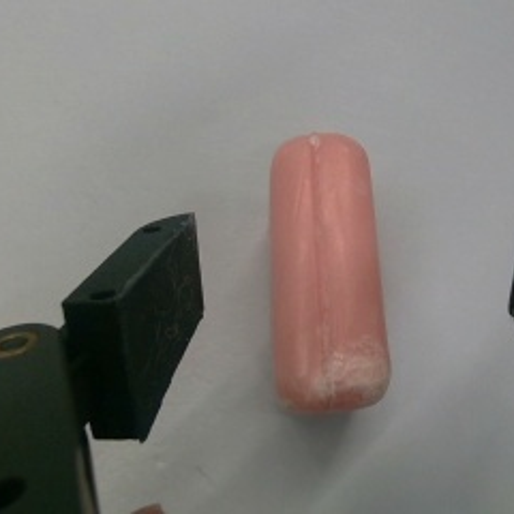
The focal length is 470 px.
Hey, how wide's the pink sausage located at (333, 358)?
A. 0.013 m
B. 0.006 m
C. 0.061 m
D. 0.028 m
D. 0.028 m
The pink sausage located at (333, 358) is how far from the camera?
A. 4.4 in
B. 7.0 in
A. 4.4 in
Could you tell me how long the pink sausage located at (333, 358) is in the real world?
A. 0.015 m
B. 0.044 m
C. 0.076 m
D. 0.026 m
C. 0.076 m
